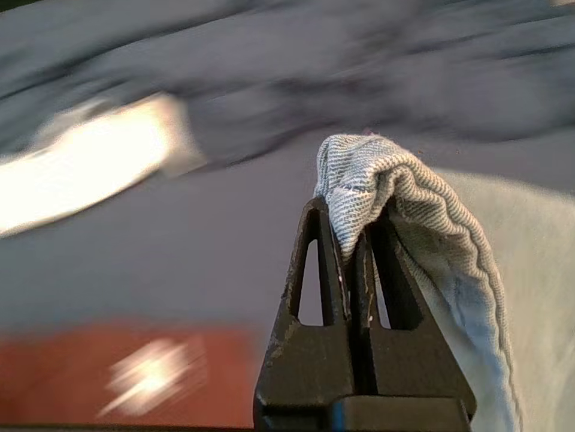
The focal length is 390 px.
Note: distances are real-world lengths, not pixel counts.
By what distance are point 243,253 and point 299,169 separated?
0.209 meters

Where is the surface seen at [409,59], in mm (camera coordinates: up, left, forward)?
(320, -249, 776)

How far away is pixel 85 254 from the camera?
26.83 inches

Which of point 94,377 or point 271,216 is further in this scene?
point 271,216

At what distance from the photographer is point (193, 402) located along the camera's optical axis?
0.485 m

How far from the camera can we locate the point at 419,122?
786 mm

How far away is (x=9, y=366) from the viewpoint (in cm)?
48.6

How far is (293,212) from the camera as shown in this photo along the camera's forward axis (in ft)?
2.264

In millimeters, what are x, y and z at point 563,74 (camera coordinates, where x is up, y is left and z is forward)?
(282, -548, 735)

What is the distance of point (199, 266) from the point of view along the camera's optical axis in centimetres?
64.7

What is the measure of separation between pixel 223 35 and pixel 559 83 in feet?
2.226

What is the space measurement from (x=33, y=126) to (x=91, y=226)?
23.0 cm

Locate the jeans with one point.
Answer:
[399, 174]

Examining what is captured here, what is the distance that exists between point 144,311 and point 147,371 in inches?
4.51

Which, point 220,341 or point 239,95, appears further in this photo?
point 239,95

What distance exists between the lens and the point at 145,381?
0.503 metres

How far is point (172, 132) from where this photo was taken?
2.543 feet
